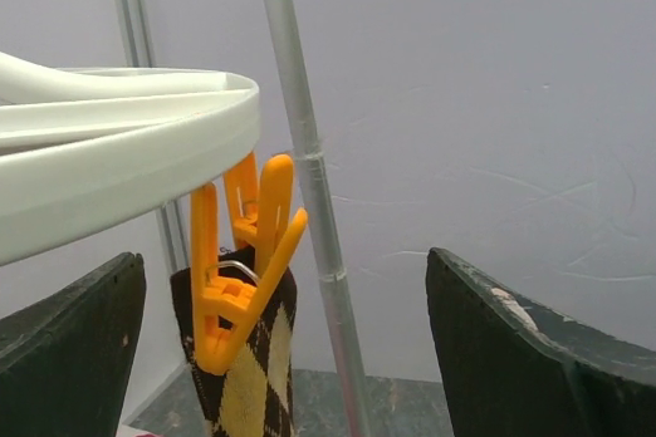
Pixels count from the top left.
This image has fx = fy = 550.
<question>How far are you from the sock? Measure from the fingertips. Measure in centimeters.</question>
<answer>approximately 6.3 cm</answer>
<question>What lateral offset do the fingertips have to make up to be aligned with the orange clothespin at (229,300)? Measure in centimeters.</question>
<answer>1.7 cm left</answer>
